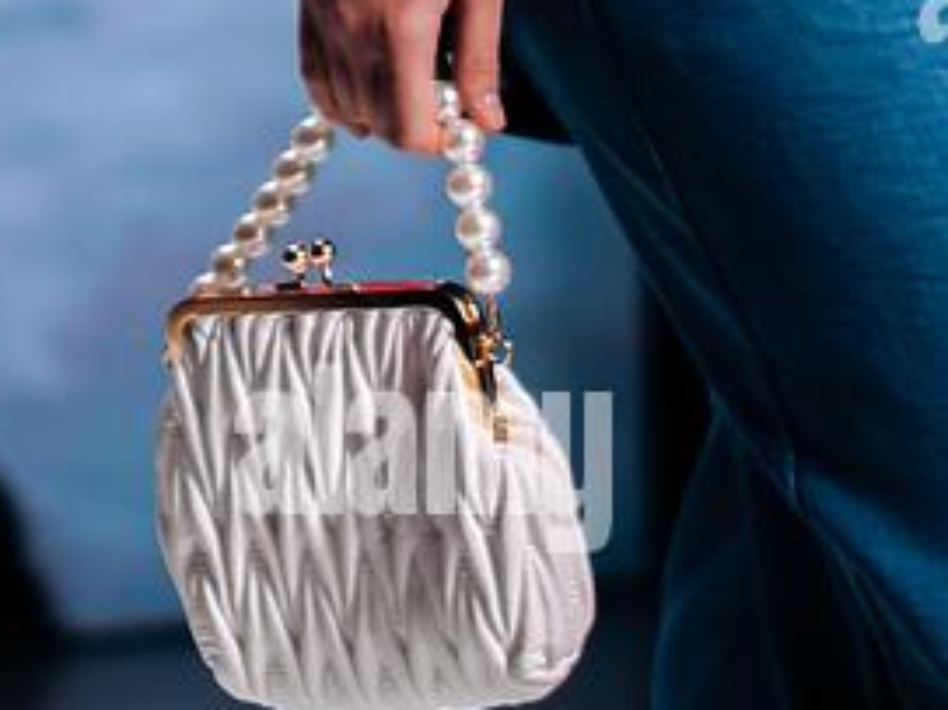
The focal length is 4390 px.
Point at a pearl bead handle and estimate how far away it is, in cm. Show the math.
Pixel: (306, 173)
Edges: (239, 218), (491, 194)
Size in pixels = √((491 - 239)² + (218 - 194)²) = 253 px
Actual size ≈ 9.2 cm
Distance = focal length × actual size / size in pixels = 4390 × 9.2 / 253 = 159.6 cm
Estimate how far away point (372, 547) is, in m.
1.591
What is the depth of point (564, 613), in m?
1.585
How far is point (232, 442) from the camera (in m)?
1.603
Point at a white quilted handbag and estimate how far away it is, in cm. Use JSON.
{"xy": [369, 477], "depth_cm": 159.1}
